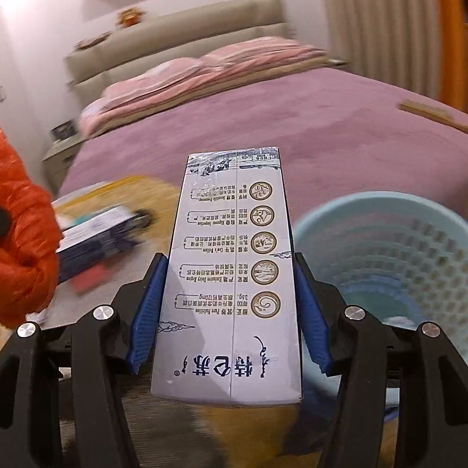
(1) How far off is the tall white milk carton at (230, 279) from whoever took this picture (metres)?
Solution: 0.106
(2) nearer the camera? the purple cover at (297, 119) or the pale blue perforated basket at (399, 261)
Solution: pale blue perforated basket
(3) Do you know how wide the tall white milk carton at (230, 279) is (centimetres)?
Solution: 5.3
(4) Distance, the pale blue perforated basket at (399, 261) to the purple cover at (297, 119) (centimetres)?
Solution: 74.2
